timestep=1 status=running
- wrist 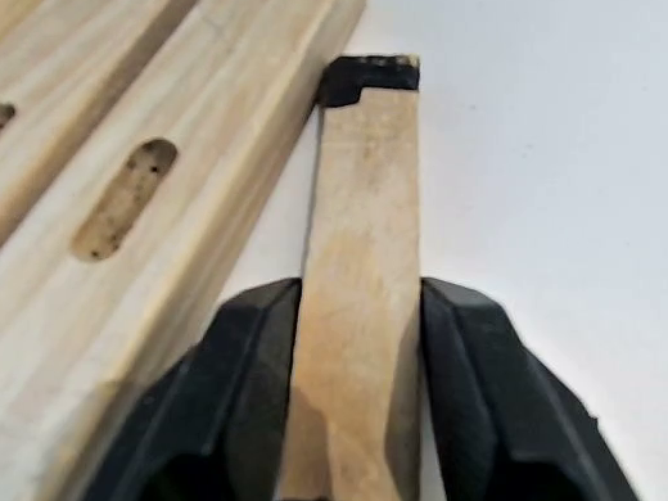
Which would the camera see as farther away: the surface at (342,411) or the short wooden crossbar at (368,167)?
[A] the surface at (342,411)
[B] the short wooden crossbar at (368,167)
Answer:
[B]
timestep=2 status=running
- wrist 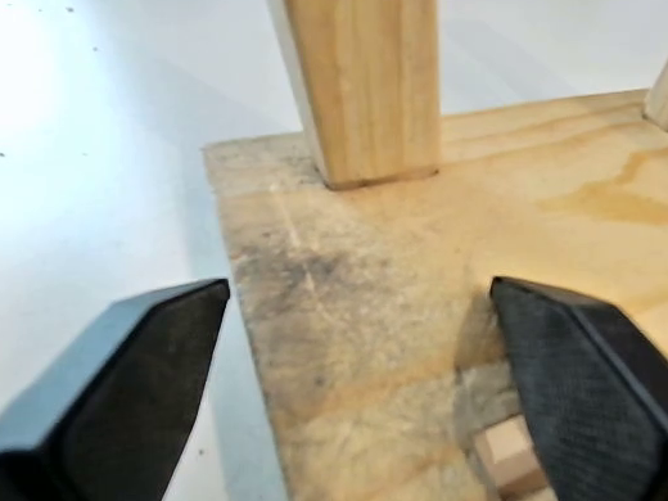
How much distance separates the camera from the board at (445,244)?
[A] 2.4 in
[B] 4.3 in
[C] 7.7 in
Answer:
[B]
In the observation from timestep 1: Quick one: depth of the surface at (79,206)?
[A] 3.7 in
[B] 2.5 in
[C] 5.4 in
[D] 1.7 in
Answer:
[A]
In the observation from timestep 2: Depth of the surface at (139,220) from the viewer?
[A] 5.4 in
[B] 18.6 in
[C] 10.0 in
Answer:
[A]
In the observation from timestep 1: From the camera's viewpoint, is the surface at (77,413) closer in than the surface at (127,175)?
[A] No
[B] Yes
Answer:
[B]
